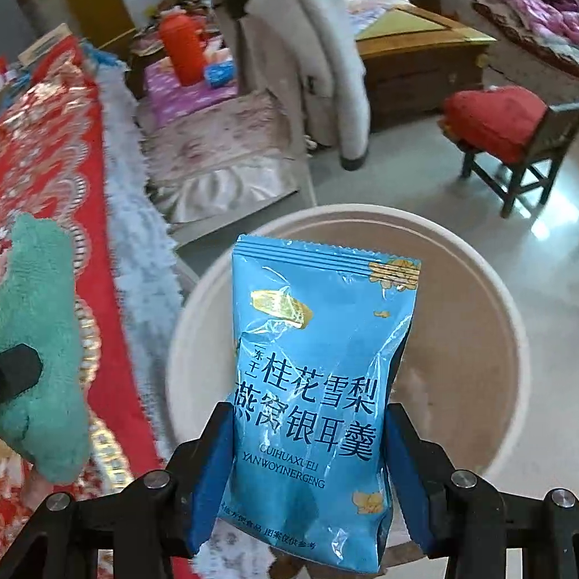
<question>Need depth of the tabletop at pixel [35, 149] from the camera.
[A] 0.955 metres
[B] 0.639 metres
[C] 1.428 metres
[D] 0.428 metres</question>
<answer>D</answer>
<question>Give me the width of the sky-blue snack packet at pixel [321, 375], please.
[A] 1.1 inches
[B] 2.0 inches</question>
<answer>B</answer>
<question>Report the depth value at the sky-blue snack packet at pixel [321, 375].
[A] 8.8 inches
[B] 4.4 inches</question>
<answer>B</answer>
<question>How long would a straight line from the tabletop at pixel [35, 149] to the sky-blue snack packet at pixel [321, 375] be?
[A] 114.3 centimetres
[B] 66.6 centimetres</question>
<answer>B</answer>
